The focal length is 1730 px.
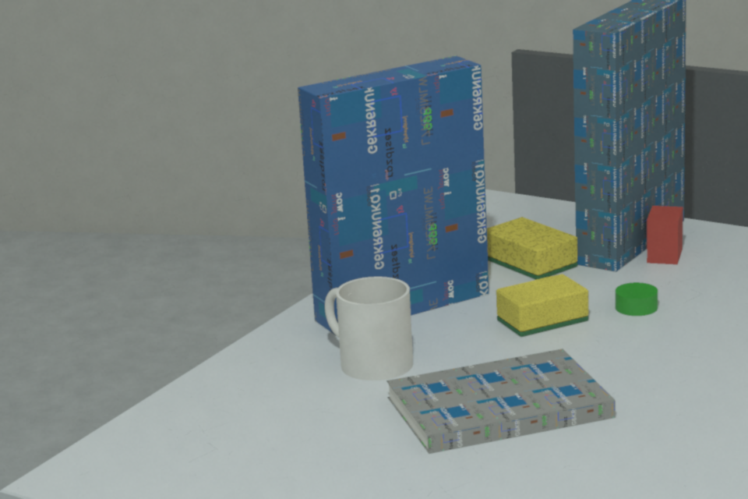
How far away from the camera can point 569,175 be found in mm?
2521

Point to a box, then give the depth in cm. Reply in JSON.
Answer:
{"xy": [627, 126], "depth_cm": 209.0}

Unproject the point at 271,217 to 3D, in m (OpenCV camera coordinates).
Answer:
(-0.279, -0.088, 4.701)

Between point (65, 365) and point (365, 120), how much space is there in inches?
87.68

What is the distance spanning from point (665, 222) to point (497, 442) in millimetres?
515

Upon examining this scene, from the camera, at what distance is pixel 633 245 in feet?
7.085

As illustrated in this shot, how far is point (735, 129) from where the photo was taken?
2.357m

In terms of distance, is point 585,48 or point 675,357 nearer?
point 675,357

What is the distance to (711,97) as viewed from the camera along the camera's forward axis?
2.360 metres

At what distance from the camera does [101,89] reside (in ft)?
15.320

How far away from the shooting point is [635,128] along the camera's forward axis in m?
2.109

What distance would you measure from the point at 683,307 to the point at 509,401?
34.8 cm

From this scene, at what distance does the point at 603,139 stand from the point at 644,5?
190 millimetres

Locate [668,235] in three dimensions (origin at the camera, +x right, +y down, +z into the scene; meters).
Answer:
(0.364, -0.017, 2.130)

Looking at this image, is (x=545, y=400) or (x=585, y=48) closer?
(x=545, y=400)

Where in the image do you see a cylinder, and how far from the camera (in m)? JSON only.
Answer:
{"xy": [636, 299], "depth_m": 1.992}

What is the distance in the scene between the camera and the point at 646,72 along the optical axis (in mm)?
2110

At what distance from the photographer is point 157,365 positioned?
397.2cm

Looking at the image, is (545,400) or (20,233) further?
(20,233)
